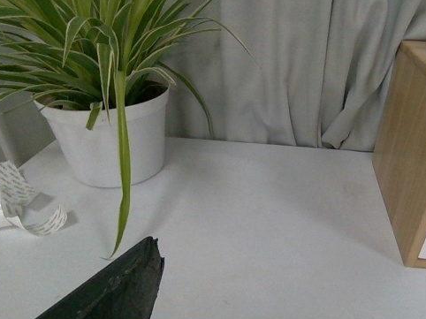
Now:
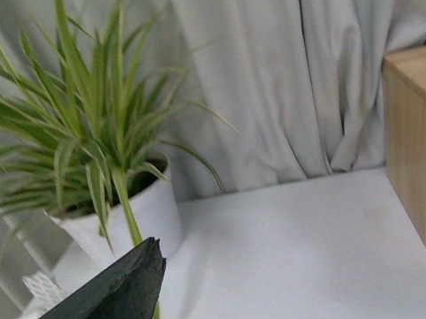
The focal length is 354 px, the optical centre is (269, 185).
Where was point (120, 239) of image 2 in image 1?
[105, 145]
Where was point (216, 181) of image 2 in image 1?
[208, 124]
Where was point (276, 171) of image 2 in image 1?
[268, 130]
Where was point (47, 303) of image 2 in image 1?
[11, 191]
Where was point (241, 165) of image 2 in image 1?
[237, 114]
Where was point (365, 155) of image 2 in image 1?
[356, 136]
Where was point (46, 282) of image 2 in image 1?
[14, 172]
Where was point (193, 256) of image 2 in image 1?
[169, 184]
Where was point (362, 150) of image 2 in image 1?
[356, 130]
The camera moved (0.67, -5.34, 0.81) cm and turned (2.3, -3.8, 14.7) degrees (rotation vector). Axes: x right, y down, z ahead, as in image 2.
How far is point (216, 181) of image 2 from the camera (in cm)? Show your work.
In image 1: (208, 124)
Lens distortion: small
With the camera's turn undone = (208, 124) rotated by (-2.3, 3.8, -14.7) degrees = (221, 153)
Disparity in y = 153 - 181 = -28 px
Pixels from centre = 153 - 185 = -32 px
Depth = (focal length · move down - pixels from centre · move ahead) / disparity = (354 · (-5.34) - (-32) · 0.81) / (-28) = (-1890.36 - (-25.92)) / (-28) = -1864.44 / (-28) = 66.6 cm
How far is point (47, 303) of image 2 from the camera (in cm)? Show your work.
In image 1: (11, 191)
Lens distortion: small
With the camera's turn undone = (11, 191) rotated by (-2.3, 3.8, -14.7) degrees = (55, 264)
Disparity in y = 264 - 303 = -39 px
Pixels from centre = 264 - 185 = 79 px
Depth = (focal length · move down - pixels from centre · move ahead) / disparity = (354 · (-5.34) - 79 · 0.81) / (-39) = (-1890.36 - 63.99) / (-39) = -1954.35 / (-39) = 50.1 cm
